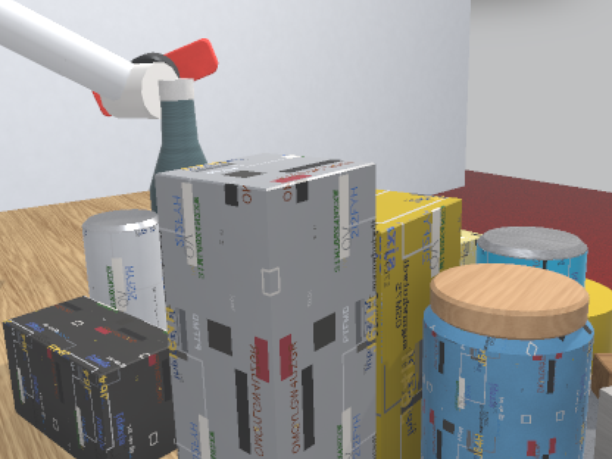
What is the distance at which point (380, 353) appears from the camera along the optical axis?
34.8cm

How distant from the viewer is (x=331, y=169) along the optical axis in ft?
0.907

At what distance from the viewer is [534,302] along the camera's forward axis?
1.066ft

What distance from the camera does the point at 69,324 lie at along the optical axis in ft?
1.412

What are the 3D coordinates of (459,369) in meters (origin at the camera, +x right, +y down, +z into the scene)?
(0.076, 0.070, 0.330)

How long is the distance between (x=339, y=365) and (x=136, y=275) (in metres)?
0.261

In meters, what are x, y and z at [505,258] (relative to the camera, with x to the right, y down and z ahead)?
(0.123, 0.018, 0.414)

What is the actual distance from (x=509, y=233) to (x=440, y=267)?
0.082m

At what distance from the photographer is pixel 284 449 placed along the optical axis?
272 mm

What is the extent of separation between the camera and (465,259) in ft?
2.183

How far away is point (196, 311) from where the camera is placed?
0.930 feet

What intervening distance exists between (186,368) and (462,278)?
0.519 feet

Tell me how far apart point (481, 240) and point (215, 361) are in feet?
0.738

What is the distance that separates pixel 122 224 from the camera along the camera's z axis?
49.8cm
